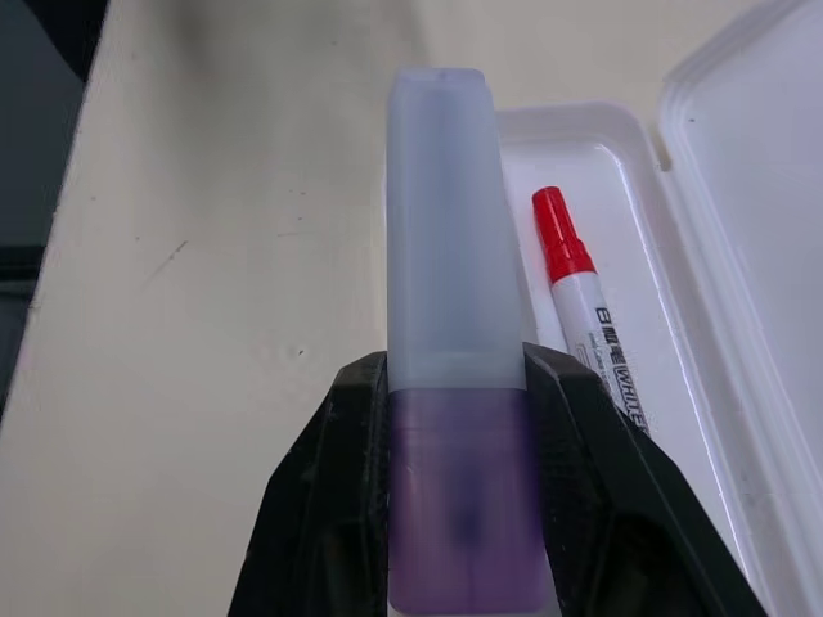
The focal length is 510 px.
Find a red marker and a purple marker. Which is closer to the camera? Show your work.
Red marker: pixel (587, 324), depth ≈ 15.0 cm
Purple marker: pixel (467, 553), depth ≈ 7.7 cm
Depths: 7.7 < 15.0
Answer: purple marker
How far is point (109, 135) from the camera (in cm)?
18.4
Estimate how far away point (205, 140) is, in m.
0.183
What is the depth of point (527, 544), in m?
0.078
